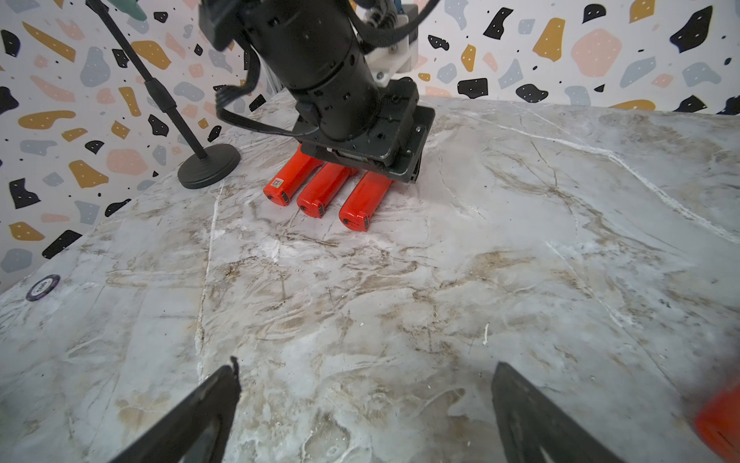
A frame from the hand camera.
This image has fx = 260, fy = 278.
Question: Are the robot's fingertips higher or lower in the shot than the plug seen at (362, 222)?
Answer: lower

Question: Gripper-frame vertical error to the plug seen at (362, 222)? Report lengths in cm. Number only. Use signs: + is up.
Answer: -4.2

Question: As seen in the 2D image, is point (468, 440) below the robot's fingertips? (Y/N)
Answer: Y

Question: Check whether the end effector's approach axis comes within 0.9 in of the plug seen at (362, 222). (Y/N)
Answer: N

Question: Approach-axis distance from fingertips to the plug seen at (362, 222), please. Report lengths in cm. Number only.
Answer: 21.5

